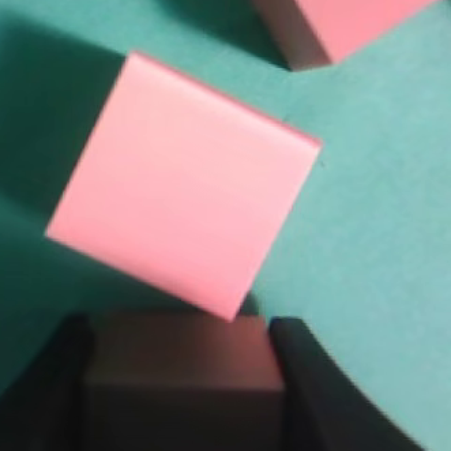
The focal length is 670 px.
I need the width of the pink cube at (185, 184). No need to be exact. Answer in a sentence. The width across the pink cube at (185, 184) works out to 3 cm.
